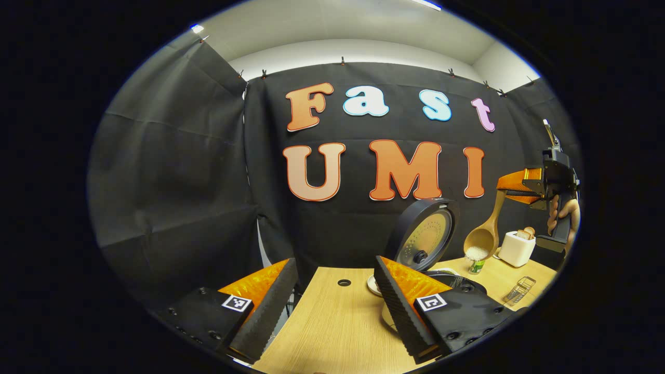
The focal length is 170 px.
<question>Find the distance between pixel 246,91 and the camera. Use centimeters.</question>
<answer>Seen from the camera, pixel 246,91 lies at a depth of 83.5 cm.</answer>
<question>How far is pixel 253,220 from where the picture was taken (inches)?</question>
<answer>The camera is separated from pixel 253,220 by 33.3 in.</answer>
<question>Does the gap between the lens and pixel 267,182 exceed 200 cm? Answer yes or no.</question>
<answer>No</answer>
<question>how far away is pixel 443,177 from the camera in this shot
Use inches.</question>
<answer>From the lens, pixel 443,177 is about 27.3 in away.</answer>
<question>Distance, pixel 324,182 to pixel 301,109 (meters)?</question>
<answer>The 3D distance between pixel 324,182 and pixel 301,109 comes to 0.473 m.</answer>
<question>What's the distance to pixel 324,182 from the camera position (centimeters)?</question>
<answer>The range from the camera to pixel 324,182 is 80.2 cm.</answer>
